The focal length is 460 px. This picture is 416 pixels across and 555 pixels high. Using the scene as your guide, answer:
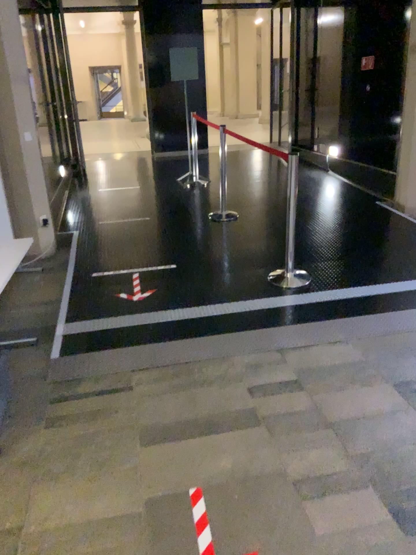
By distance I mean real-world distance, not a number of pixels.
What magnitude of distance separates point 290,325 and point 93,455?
161 cm

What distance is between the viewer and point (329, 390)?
2479 millimetres

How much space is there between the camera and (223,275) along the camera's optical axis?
3910mm

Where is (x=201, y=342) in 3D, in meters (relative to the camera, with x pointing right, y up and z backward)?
(-0.04, -0.46, -3.01)

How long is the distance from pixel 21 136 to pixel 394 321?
12.2ft

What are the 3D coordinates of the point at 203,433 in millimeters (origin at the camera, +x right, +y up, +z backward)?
(-16, -772, -2207)

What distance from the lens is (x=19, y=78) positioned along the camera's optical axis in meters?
4.43

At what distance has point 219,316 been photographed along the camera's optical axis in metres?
3.27

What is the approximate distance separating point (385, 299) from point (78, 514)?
2.60 m

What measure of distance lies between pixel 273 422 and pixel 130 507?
0.78 m

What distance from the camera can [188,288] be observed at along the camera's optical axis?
371 centimetres

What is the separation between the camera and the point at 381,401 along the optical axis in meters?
2.37

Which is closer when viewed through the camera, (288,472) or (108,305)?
(288,472)

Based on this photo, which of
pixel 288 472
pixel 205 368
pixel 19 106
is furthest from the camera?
pixel 19 106

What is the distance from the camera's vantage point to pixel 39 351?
9.88ft

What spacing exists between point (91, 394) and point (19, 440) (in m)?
0.43

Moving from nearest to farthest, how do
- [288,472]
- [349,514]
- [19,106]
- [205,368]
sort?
[349,514], [288,472], [205,368], [19,106]

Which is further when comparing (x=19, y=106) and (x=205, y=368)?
(x=19, y=106)

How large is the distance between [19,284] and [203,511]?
295 cm

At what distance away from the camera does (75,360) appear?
9.41 ft

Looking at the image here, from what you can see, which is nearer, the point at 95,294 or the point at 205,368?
the point at 205,368

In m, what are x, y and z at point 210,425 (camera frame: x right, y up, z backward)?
(0.02, -0.75, -2.26)

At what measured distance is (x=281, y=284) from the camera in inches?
146
